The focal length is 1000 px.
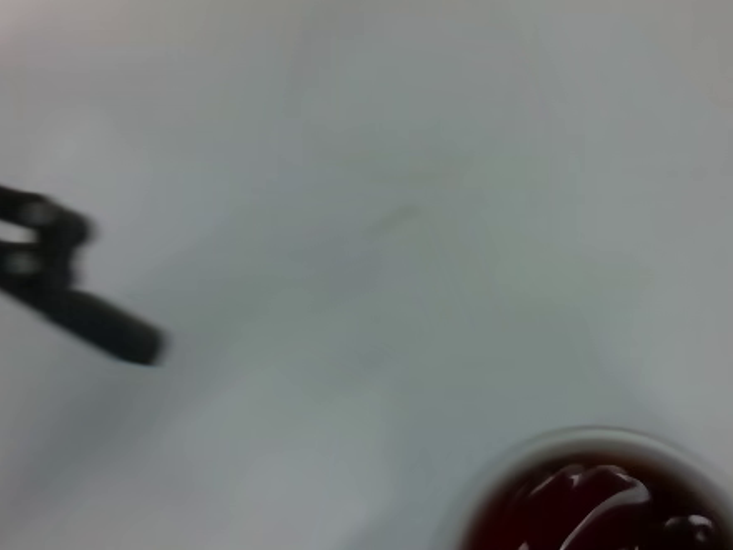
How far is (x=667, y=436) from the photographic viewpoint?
0.310m

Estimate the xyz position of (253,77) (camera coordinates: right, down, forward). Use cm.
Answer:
(-4.1, -7.2, 37.3)

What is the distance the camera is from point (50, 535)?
0.335 meters

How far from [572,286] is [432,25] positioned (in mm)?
110

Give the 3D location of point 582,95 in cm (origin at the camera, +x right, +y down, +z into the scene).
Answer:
(7.5, -6.2, 34.9)

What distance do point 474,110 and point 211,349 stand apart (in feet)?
0.405

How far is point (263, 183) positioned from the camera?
36.0 centimetres

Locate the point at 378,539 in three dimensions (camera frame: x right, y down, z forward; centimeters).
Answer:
(0.4, 8.4, 31.6)

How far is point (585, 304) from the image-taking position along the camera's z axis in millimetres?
327

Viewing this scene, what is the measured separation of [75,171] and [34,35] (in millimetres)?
60

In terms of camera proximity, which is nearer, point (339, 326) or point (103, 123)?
point (339, 326)

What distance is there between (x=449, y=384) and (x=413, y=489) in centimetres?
3.6

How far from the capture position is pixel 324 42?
373 mm

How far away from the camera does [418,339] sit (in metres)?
0.333

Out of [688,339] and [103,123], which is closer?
[688,339]

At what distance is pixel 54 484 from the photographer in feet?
1.115

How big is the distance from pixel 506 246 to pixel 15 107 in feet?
0.624

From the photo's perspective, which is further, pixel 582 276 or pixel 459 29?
pixel 459 29

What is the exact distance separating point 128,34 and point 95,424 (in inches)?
5.78

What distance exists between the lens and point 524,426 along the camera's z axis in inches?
12.55

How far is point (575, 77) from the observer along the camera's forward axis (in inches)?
13.86
